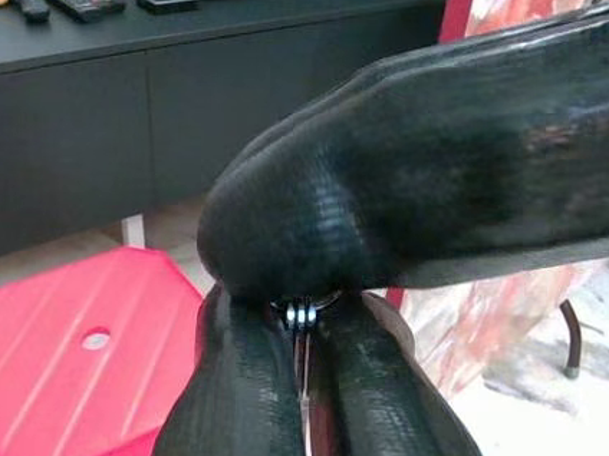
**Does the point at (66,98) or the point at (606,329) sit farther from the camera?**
The point at (606,329)

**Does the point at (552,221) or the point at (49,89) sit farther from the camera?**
The point at (49,89)

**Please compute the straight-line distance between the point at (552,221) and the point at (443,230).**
1.1cm

